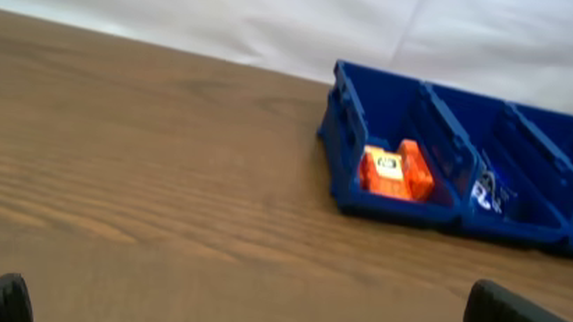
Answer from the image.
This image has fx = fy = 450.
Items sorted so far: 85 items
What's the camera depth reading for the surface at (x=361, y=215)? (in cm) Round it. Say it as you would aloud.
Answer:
Forty-one centimetres
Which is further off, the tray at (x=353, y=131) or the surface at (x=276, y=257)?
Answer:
The tray at (x=353, y=131)
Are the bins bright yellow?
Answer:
No, the bins are dark blue.
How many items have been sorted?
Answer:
85 items
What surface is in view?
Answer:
It is a brown wooden surface with visible grain.
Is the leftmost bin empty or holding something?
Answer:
It is holding some small orange items.
